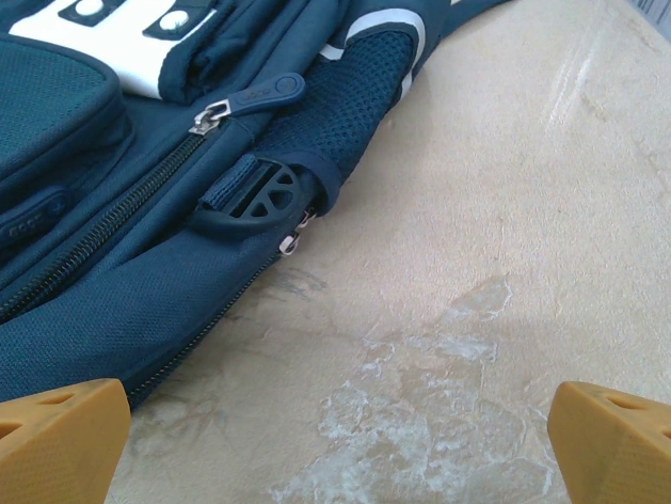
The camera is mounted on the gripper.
<question>Find the distance between pixel <613, 173> and the camera. Measure in centimeters. Just the number.</question>
<answer>20.1</answer>
<question>Find the distance between the backpack located at <124, 263> and the camera. Measure in centimeters. Just the number.</question>
<answer>11.8</answer>
<question>Find the distance between pixel <606, 114> and the camera. Measure in centimeters. Just the number.</question>
<answer>22.7</answer>
<question>Find the distance between pixel <145, 292> and the camera. Measure in centimeters. Just the number.</question>
<answer>11.2</answer>
<question>Find the distance between pixel <480, 195> and the camera. Measure in centimeters. Just the number.</question>
<answer>19.8</answer>
<question>Find the distance between pixel <536, 235> and the camera. Measure in centimeters. Just the number.</question>
<answer>18.2</answer>
